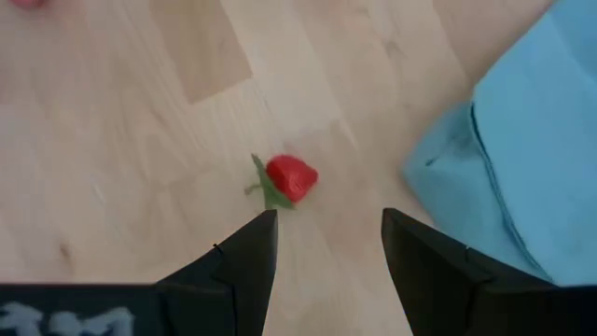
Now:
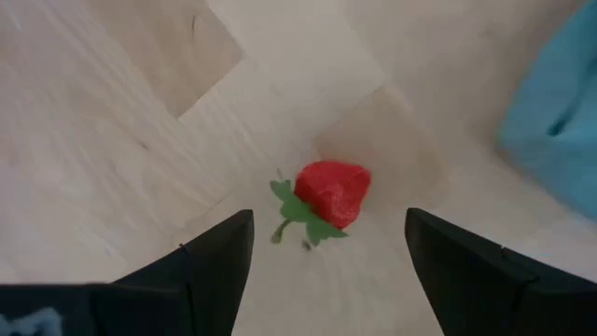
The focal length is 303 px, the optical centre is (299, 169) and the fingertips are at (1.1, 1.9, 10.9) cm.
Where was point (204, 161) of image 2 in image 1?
[202, 141]
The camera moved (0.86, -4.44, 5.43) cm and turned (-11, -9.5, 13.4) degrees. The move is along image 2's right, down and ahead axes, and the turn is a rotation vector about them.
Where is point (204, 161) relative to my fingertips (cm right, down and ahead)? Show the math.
In image 1: (202, 141)
Lens distortion: small
Corrected for the turn = (202, 141) rotated by (11, 9.5, -13.4) degrees = (242, 101)
Shift in y = 101 - 161 = -60 px
Pixels from centre = 101 - 169 = -68 px
Depth = (focal length * move down - pixels from centre * move ahead) / shift = (303 * (-4.44) - (-68) * 5.43) / (-60) = (-1345.32 - (-369.24)) / (-60) = -976.08 / (-60) = 16.3 cm
Right of the camera = (x - centre x) * depth / focal length = (204 - 299) * 16.3 / 303 = -5.1 cm
Down from the camera = (y - centre y) * depth / focal length = (161 - 169) * 16.3 / 303 = -0.4 cm
From the fingertips = (right, down, depth) - fingertips = (-5.1, -0.4, 16.3) - (1.1, 1.9, 10.9) = (-6.2, -2.3, 5.4) cm
Between the fingers? no
